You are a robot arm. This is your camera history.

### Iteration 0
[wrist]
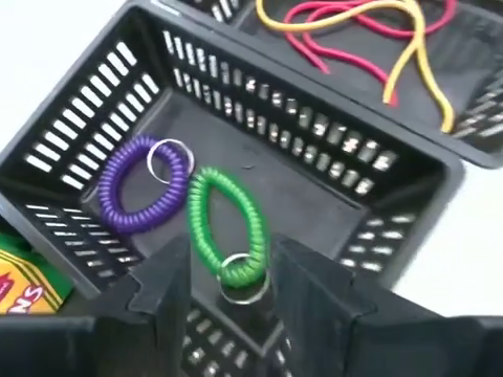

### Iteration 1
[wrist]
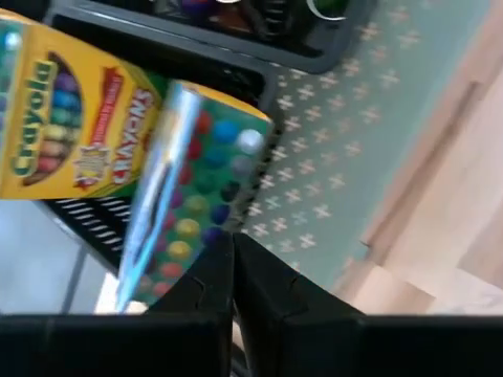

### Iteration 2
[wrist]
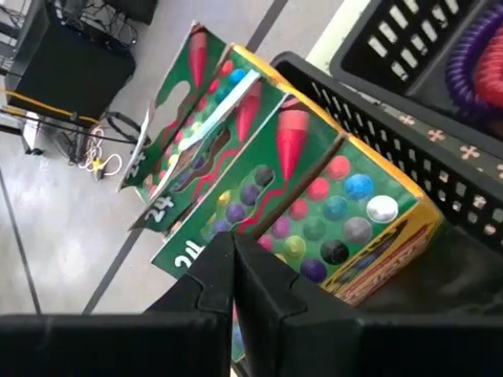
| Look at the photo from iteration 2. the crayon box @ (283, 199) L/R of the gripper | Right |
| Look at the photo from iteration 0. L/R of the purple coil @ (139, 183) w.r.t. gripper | Left |
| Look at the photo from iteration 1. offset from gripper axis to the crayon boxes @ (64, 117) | 6.9 cm left, then 3.6 cm up |
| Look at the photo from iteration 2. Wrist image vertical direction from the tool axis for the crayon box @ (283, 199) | Up |
